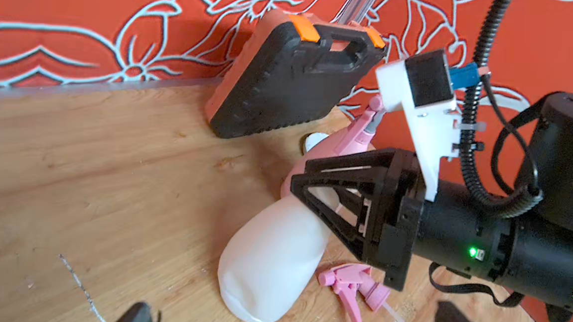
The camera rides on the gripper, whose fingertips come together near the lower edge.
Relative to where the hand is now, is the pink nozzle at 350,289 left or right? For the pink nozzle at 350,289, it's right.
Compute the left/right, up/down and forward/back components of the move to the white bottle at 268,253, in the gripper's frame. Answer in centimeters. Shift 2.4 centimeters left, 13.6 centimeters down and 15.3 centimeters forward.
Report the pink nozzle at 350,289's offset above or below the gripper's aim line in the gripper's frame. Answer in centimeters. For the arm to point straight at the pink nozzle at 350,289, its up/down shift in the tool frame is 25.4 centimeters down.
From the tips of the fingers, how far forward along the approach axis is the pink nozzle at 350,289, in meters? 0.214 meters more.
